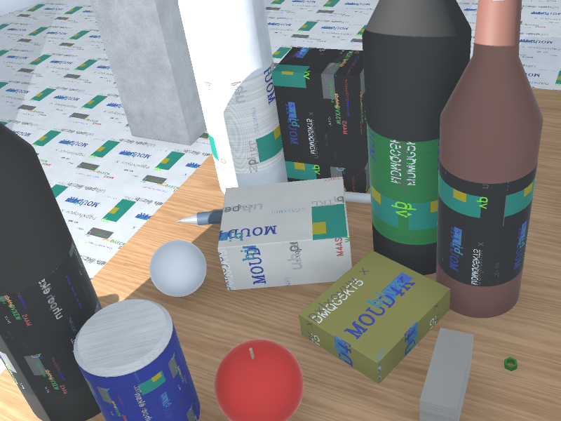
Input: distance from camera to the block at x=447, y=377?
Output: 49.1 cm
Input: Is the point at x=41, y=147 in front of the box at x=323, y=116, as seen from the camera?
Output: No
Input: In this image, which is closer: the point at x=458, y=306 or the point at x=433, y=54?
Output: The point at x=433, y=54
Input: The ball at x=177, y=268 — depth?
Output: 62.1 cm
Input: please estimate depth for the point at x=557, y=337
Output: 55.7 cm
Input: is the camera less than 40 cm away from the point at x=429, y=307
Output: No
